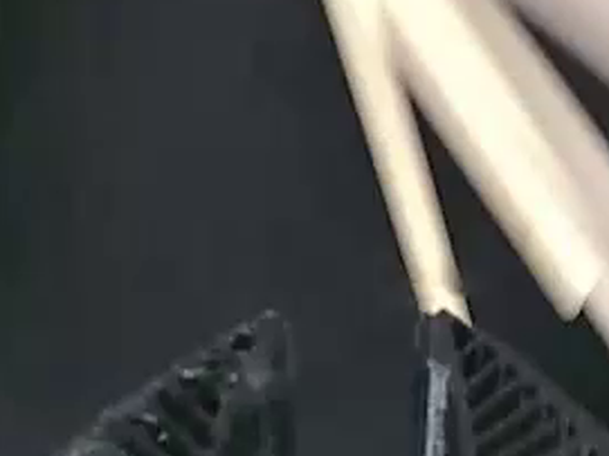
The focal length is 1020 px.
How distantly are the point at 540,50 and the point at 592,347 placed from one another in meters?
0.07

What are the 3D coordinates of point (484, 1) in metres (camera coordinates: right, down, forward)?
(0.044, -0.055, 0.245)

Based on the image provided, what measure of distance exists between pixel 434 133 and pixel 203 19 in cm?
6.1

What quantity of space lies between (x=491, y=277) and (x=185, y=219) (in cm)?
7.4

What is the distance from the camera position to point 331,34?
242 millimetres

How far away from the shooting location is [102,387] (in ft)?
0.77

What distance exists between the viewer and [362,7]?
24.2 cm

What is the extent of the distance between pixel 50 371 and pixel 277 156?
0.07 metres

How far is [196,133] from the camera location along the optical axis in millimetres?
239

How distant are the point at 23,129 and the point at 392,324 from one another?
9.6cm

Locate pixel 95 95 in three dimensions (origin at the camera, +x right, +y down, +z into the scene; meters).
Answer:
(-0.048, -0.030, 0.237)

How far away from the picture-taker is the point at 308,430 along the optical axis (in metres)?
0.24

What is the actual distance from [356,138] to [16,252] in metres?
0.08

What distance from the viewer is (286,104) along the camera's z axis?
24.1 cm

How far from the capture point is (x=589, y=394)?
245mm

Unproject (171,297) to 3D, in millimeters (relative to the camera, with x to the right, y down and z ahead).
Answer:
(-30, 16, 237)

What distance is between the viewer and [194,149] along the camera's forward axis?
238 mm

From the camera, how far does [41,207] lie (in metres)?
0.23
